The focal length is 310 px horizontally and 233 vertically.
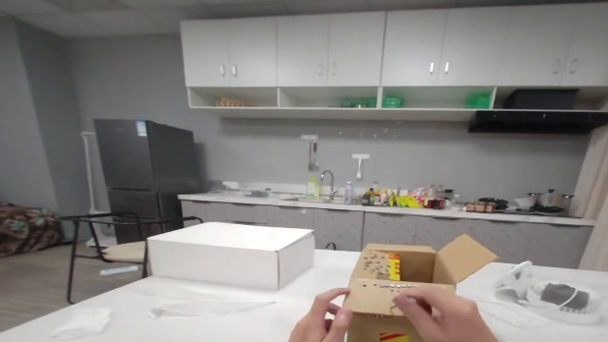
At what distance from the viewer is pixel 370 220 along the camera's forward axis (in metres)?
2.32

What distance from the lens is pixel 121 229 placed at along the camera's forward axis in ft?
10.20

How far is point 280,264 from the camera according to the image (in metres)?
0.69

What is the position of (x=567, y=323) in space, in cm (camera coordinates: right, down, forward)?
(51.8, 38.4, 44.9)

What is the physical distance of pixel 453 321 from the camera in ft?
0.78

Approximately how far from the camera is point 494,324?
1.507ft

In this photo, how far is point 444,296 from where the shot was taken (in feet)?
0.83

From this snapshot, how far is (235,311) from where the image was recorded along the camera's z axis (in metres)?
0.56

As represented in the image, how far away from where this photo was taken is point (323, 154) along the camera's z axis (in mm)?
3067

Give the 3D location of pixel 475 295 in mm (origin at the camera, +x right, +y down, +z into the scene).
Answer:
(393, 371, 594)

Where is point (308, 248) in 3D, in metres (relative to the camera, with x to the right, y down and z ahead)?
(0.006, 0.283, 0.853)

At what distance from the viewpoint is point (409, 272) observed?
56.7 centimetres
